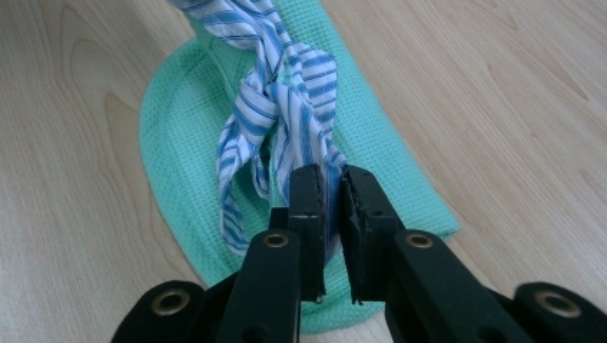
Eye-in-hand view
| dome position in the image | not in frame |
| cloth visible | yes |
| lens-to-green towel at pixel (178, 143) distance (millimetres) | 159 |
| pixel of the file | no file in this image |
